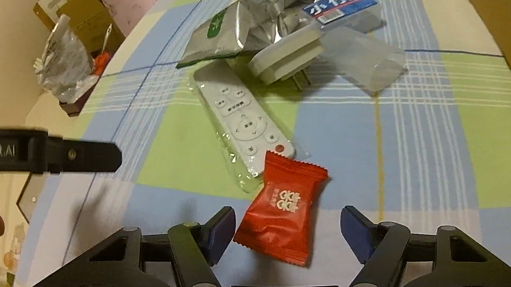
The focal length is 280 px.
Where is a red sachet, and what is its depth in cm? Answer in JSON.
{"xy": [273, 226], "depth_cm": 15.9}
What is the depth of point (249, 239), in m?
0.163
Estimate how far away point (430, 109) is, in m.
0.204
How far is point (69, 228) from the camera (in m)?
0.217
